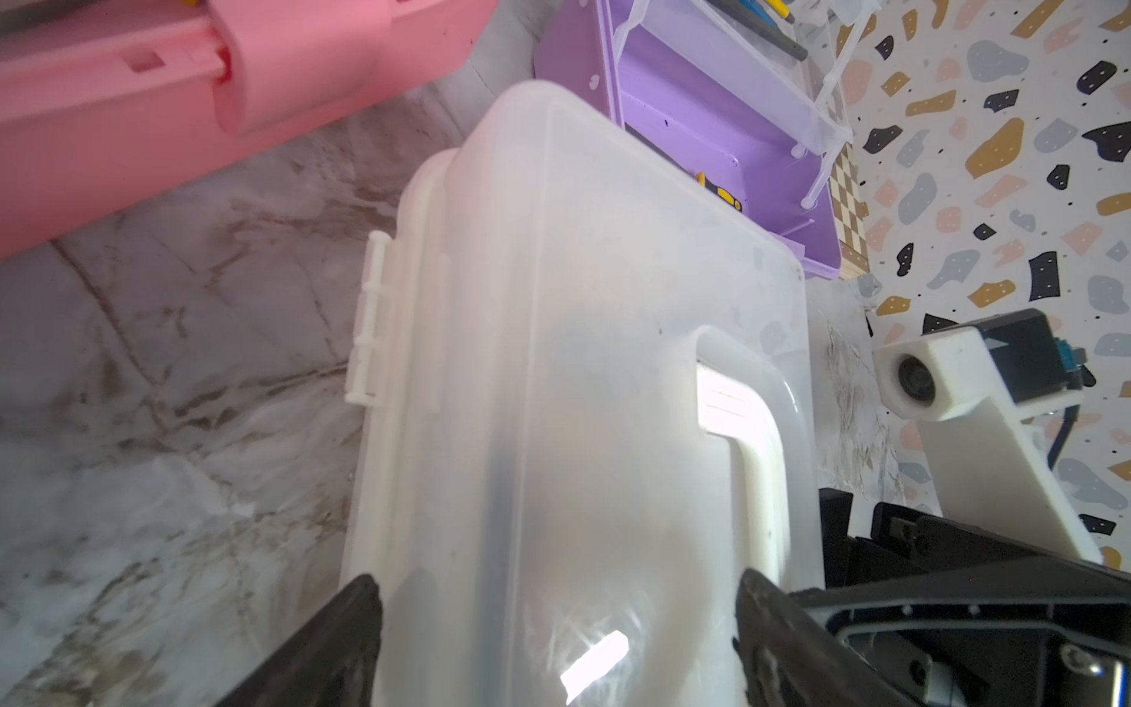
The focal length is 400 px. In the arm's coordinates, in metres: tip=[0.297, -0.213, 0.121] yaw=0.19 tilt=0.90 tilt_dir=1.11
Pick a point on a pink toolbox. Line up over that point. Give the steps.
Pink toolbox: pixel (147, 92)
Where the gripper would land: (528, 579)
Error right in the image ≈ -0.093 m
Error up in the image ≈ 0.111 m
Image right, in the arm's axes = (cos(yaw), sin(yaw)) = (cos(0.19), sin(0.19)) = (0.982, 0.189)
Image up, in the arm's axes = (-sin(yaw), cos(yaw)) = (-0.189, 0.982)
Move = error right · image right + error up · image up = -0.093 · (0.982, 0.189) + 0.111 · (-0.189, 0.982) = (-0.112, 0.091) m
New position = tip + move = (0.297, -0.213) + (-0.112, 0.091) = (0.185, -0.122) m
Distance to move = √((-0.112)² + 0.091²) = 0.144 m
Lined up before the move (within 0.02 m)? 0.144 ≥ 0.02, so no
